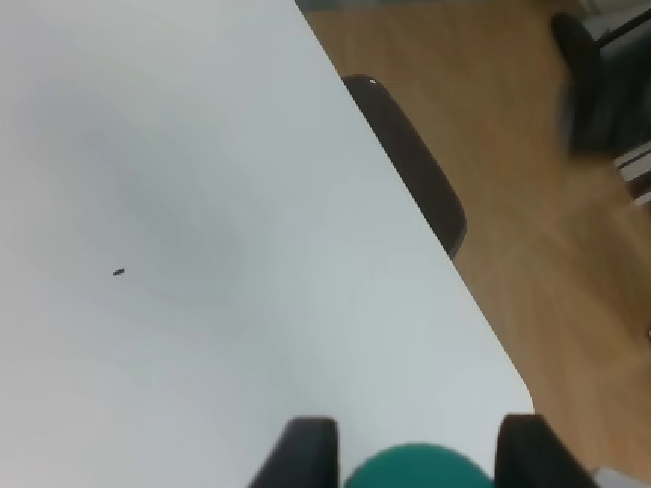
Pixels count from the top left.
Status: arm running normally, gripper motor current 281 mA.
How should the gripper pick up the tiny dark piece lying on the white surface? Come straight down slowly and pinch it gently, without pressing hard on the surface.
From the camera's viewpoint, is the point at (x=506, y=127) closer in than the dark chair seen at (x=413, y=163)? Answer yes or no. No
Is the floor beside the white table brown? Yes, it's brown.
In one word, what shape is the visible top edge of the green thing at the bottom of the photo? Curved
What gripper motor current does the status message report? 281 mA
